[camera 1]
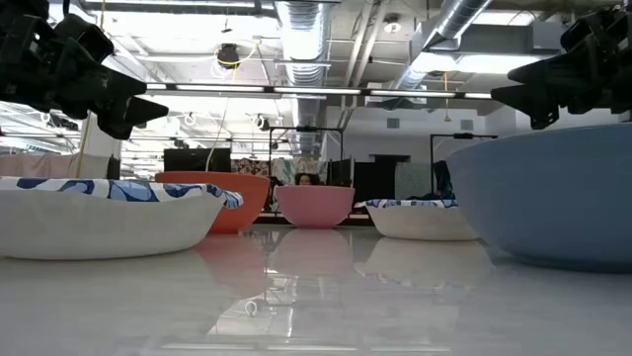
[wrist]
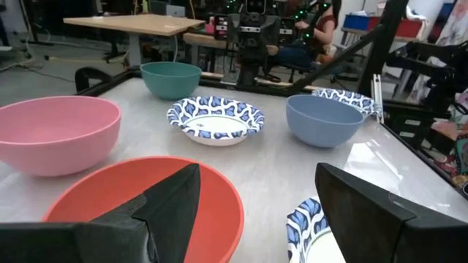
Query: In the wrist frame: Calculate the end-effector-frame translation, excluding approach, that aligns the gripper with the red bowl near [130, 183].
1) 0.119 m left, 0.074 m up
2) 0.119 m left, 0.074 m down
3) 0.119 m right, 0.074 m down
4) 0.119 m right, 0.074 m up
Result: 2) 0.119 m left, 0.074 m down
